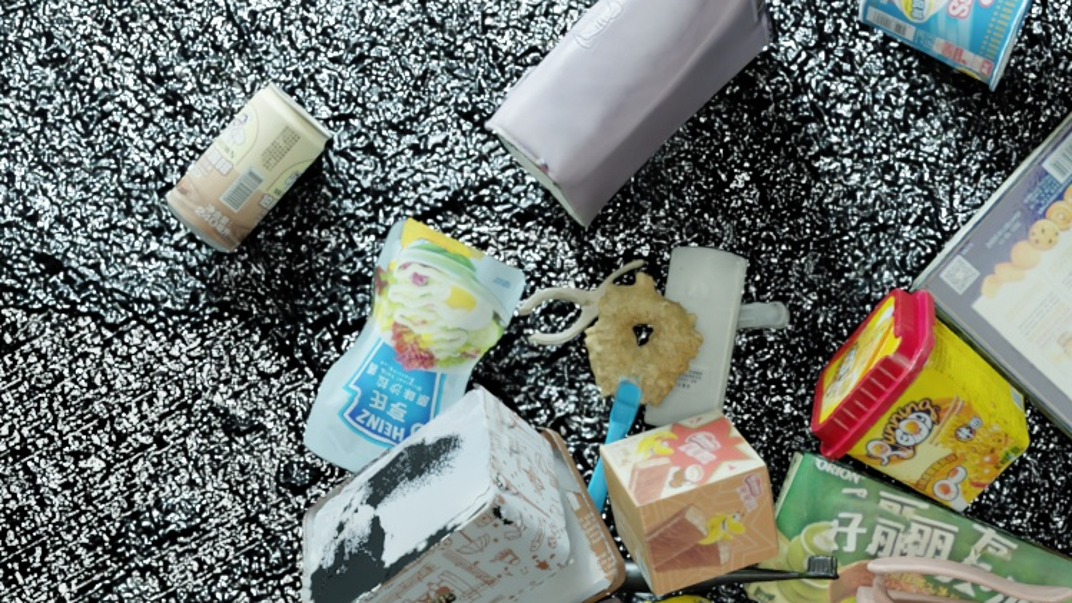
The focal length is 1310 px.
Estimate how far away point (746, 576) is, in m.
0.921
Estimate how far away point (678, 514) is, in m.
0.882
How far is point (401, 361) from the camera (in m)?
0.950
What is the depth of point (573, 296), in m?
0.950
